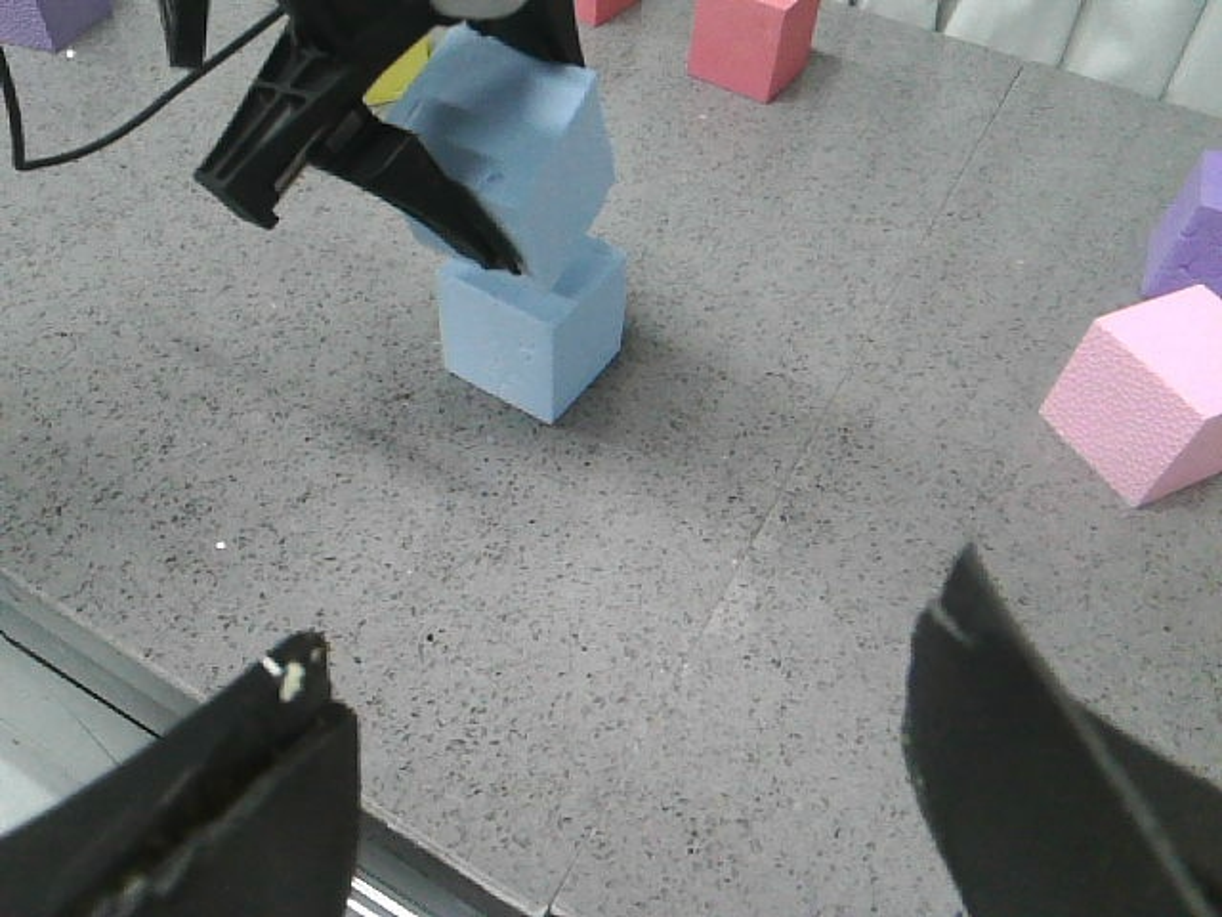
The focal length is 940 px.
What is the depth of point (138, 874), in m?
0.07
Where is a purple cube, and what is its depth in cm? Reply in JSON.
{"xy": [48, 33], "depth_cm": 57.5}
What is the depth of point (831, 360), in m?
0.45
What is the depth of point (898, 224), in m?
0.53
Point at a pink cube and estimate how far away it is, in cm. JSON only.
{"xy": [749, 42], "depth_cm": 57.6}
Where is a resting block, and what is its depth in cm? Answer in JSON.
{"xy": [1135, 402], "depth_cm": 38.8}
